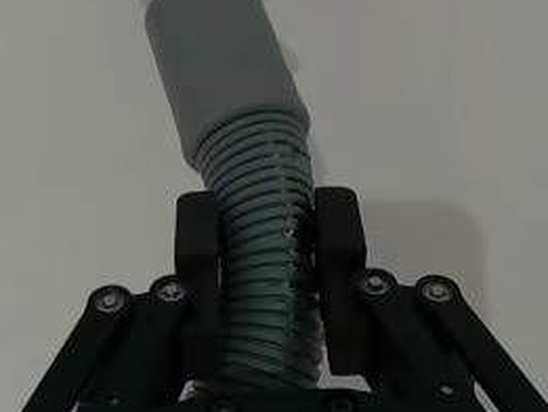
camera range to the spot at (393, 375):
14.8 cm
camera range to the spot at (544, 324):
24.3 cm
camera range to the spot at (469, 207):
26.2 cm
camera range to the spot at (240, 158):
17.0 cm
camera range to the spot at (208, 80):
17.5 cm
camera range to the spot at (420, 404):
12.2 cm
